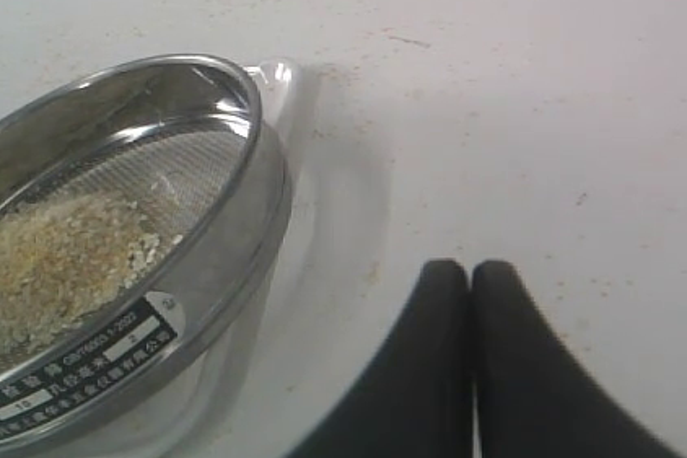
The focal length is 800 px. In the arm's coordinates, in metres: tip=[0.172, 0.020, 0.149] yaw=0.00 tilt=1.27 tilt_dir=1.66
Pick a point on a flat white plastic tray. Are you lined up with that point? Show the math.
Flat white plastic tray: pixel (233, 361)
Where the gripper would land if lowered vertically: below the picture
Offset right in the picture ≈ -0.124 m
Offset up in the picture ≈ 0.112 m
Picture right, in the arm's axes = (cos(yaw), sin(yaw)) = (cos(0.00), sin(0.00)) = (1.000, 0.000)
Picture up, in the arm's axes = (-sin(yaw), cos(yaw)) = (0.000, 1.000)
Move = offset right × picture right + offset up × picture up = -0.124 × (1.000, 0.000) + 0.112 × (0.000, 1.000) = (-0.124, 0.112) m
Target = tip + move = (0.172, 0.020) + (-0.124, 0.112) = (0.048, 0.132) m
Length of the move = √((-0.124)² + 0.112²) = 0.167 m
Lined up (within 0.02 m)? 0.167 ≥ 0.02, so no
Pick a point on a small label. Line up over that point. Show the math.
Small label: pixel (57, 391)
Where the gripper would land if lowered vertically: below the picture
Offset right in the picture ≈ -0.166 m
Offset up in the picture ≈ 0.083 m
Picture right, in the arm's axes = (cos(yaw), sin(yaw)) = (cos(0.00), sin(0.00)) = (1.000, 0.000)
Picture up, in the arm's axes = (-sin(yaw), cos(yaw)) = (0.000, 1.000)
Move = offset right × picture right + offset up × picture up = -0.166 × (1.000, 0.000) + 0.083 × (0.000, 1.000) = (-0.166, 0.083) m
Target = tip + move = (0.172, 0.020) + (-0.166, 0.083) = (0.006, 0.103) m
Length of the move = √((-0.166)² + 0.083²) = 0.186 m
Lined up to begin with (within 0.02 m)? 0.186 ≥ 0.02, so no
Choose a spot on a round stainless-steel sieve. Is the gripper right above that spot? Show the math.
Round stainless-steel sieve: pixel (240, 217)
Where the gripper would land if lowered vertically: below the picture
Offset right in the picture ≈ -0.115 m
Offset up in the picture ≈ 0.153 m
Picture right, in the arm's axes = (cos(yaw), sin(yaw)) = (cos(0.00), sin(0.00)) = (1.000, 0.000)
Picture up, in the arm's axes = (-sin(yaw), cos(yaw)) = (0.000, 1.000)
Move = offset right × picture right + offset up × picture up = -0.115 × (1.000, 0.000) + 0.153 × (0.000, 1.000) = (-0.115, 0.153) m
Target = tip + move = (0.172, 0.020) + (-0.115, 0.153) = (0.057, 0.173) m
Length of the move = √((-0.115)² + 0.153²) = 0.191 m
Lined up (within 0.02 m)? 0.191 ≥ 0.02, so no
